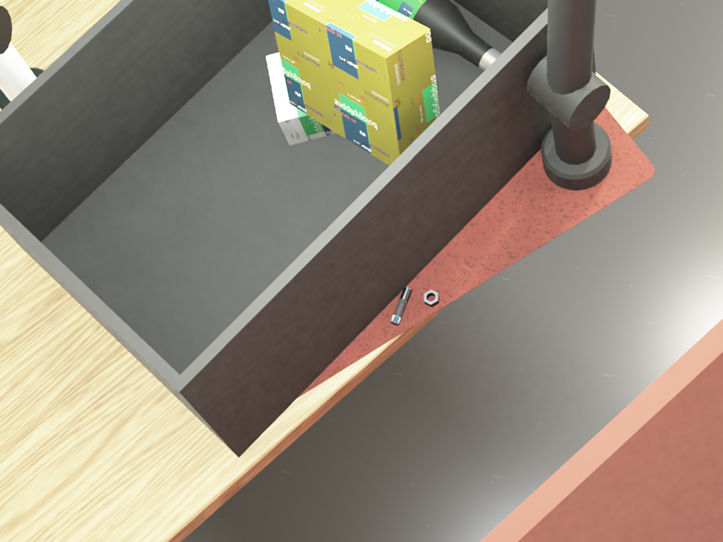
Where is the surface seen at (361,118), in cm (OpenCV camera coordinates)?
(0.0, -16.7, 159.8)

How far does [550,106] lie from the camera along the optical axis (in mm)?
1545

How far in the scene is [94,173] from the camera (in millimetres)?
1786

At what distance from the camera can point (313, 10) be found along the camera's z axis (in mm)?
1569

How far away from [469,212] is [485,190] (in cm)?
3.1

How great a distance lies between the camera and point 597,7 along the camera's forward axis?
285.1cm

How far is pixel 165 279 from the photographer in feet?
5.70

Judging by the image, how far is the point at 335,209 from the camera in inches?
68.19

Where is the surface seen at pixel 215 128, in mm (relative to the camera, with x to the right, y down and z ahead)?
(-180, -176, 1811)

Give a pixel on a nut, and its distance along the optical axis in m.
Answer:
(429, 294), 1.661 m

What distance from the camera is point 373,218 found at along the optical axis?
1509 mm

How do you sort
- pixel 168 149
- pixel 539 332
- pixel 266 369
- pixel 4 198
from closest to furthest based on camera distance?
pixel 266 369 < pixel 4 198 < pixel 168 149 < pixel 539 332

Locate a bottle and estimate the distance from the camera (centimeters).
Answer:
[447,29], 174.5 centimeters

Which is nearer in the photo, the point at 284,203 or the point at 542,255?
the point at 284,203

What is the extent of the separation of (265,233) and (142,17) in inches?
11.27

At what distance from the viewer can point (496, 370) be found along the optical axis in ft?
8.48

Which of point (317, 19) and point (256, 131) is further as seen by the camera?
point (256, 131)

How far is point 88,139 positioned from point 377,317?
0.41m

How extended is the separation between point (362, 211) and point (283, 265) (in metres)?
0.26
